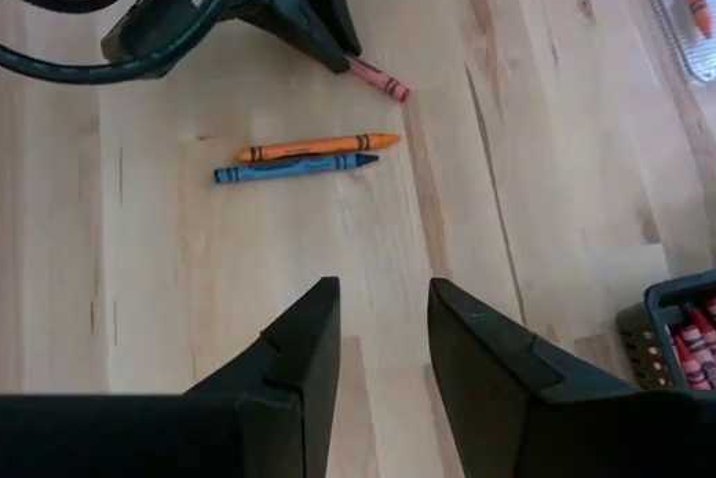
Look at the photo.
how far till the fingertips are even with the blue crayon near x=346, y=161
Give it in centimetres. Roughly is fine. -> About 15 cm.
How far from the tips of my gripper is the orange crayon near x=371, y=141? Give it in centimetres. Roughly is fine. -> About 16 cm.
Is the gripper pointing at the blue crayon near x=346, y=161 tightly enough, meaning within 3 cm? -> Yes.
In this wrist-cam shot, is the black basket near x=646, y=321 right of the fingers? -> Yes.
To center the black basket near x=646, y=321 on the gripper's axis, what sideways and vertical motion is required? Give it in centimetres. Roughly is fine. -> 12 cm right; 5 cm down.
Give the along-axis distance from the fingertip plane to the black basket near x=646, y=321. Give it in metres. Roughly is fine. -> About 0.08 m.
